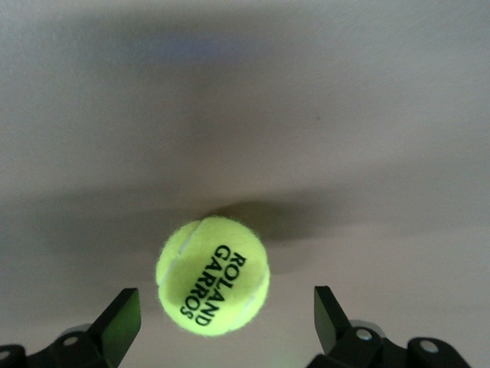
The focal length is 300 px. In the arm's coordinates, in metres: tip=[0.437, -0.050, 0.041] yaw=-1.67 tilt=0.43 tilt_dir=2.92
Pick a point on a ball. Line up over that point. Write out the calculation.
Ball: at (213, 274)
Going straight down, the gripper lands at: (227, 293)
Error right in the image: about -0.007 m
Error up in the image: about 0.012 m
Image right, in the arm's axes = (cos(yaw), sin(yaw)) = (cos(-1.67), sin(-1.67)) = (-0.099, -0.995)
Image up, in the arm's axes = (-sin(yaw), cos(yaw)) = (0.995, -0.099)
Move = error right * image right + error up * image up = -0.007 * (-0.099, -0.995) + 0.012 * (0.995, -0.099) = (0.013, 0.006) m
Goal = tip + move = (0.437, -0.050) + (0.013, 0.006) = (0.450, -0.044) m
Length of the move = sqrt(0.013^2 + 0.006^2) = 0.014 m
Lined up before moving (within 0.02 m)? 0.014 < 0.02, so yes
